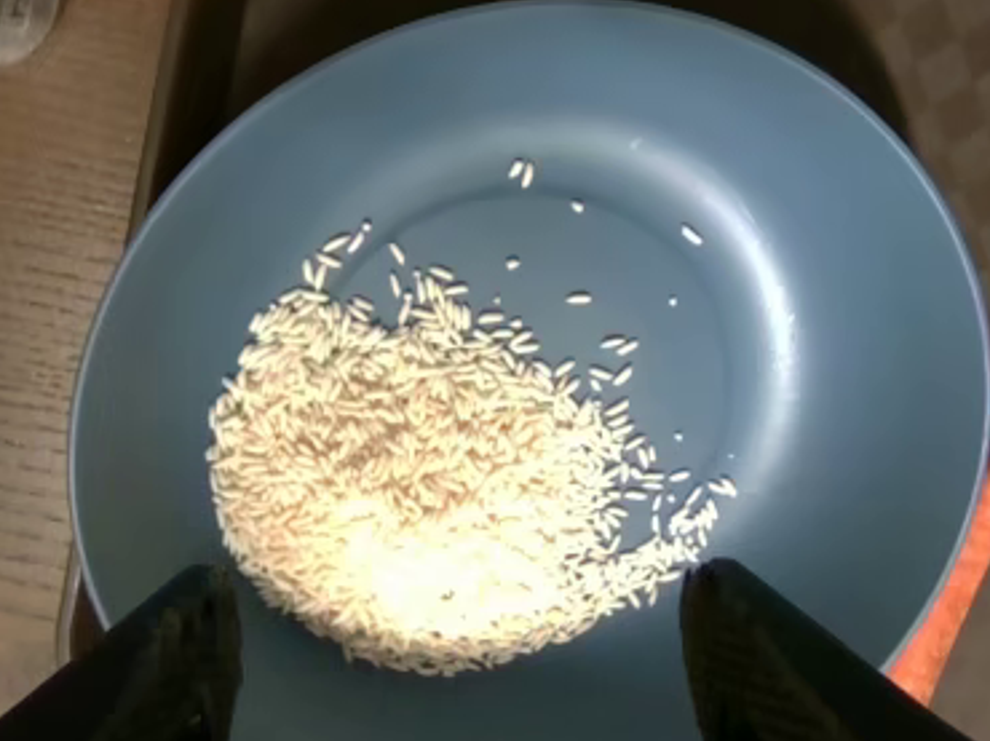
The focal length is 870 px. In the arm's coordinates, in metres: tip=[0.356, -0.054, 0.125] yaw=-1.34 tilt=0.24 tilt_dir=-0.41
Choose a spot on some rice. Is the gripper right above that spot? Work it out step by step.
Rice: pixel (413, 469)
Spot straight below the gripper: (387, 302)
Gap right in the picture: about 0.005 m
Gap up in the picture: about -0.042 m
Picture right, in the arm's axes = (cos(yaw), sin(yaw)) = (cos(-1.34), sin(-1.34)) = (0.229, -0.973)
Picture up, in the arm's axes = (-sin(yaw), cos(yaw)) = (0.973, 0.229)
Move = gap right * picture right + gap up * picture up = 0.005 * (0.229, -0.973) + (-0.042) * (0.973, 0.229) = (-0.040, -0.014) m
Goal = tip + move = (0.356, -0.054) + (-0.040, -0.014) = (0.316, -0.068) m
Distance to move = sqrt((-0.040)^2 + (-0.014)^2) = 0.042 m
Lined up (within 0.02 m)? 0.042 >= 0.02, so no
